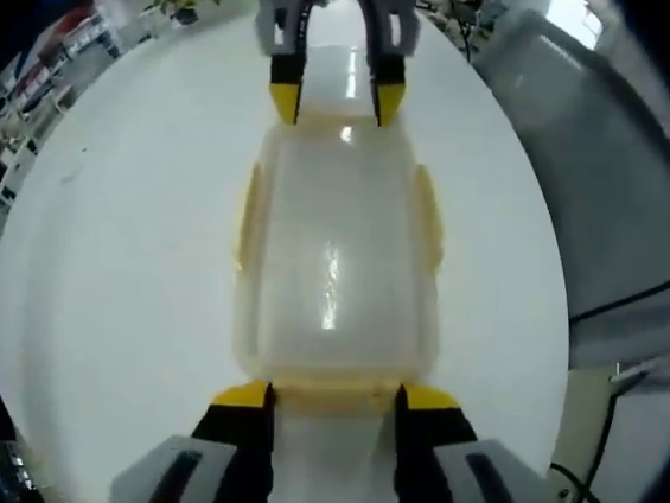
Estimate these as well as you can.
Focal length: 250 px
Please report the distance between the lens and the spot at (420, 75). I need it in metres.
Depth: 0.235 m.
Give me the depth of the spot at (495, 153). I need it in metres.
That's 0.187 m.
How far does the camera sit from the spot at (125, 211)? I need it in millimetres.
Estimated at 164 mm.
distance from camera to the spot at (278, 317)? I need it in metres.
Somewhere near 0.133 m.
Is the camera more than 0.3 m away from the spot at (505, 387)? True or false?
False.
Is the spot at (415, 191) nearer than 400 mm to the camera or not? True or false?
True.
